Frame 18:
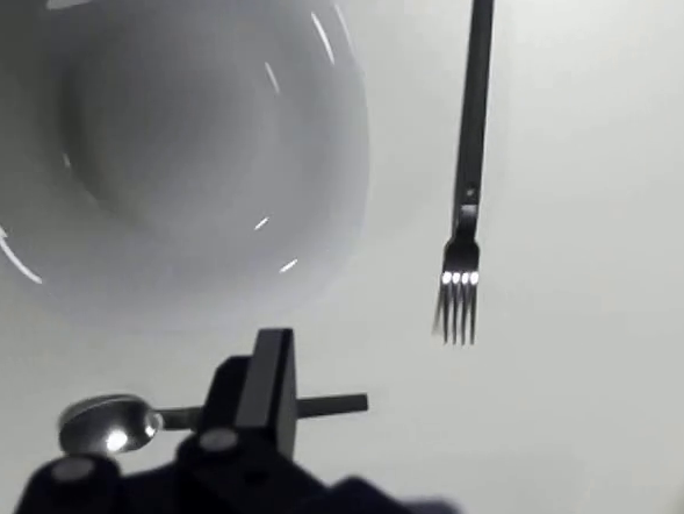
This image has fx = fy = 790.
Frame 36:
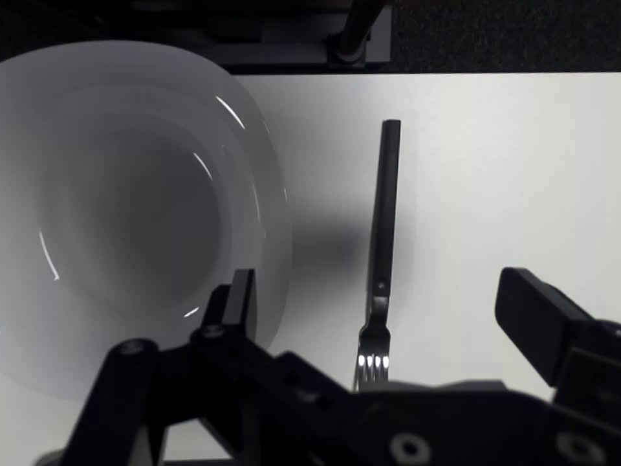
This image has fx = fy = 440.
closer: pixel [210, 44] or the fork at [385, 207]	fork at [385, 207]
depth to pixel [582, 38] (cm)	102
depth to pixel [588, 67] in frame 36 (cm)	104
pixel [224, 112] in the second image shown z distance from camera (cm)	27
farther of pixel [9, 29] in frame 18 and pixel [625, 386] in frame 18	pixel [625, 386] in frame 18
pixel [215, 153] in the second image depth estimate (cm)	28
